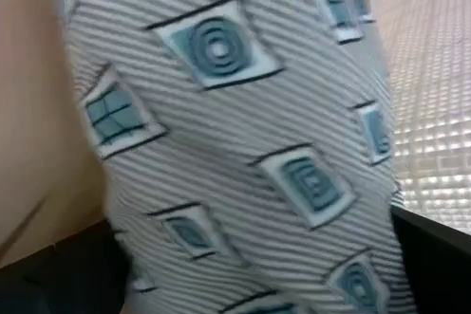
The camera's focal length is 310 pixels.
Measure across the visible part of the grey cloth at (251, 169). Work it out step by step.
Real size ≈ 6.8 cm
Opposite edges: (108, 190), (390, 149)
Size in pixels = √((390 − 108)² + (190 − 149)²) = 285 px
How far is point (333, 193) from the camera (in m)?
0.065
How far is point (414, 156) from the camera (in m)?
0.113
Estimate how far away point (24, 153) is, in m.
0.088
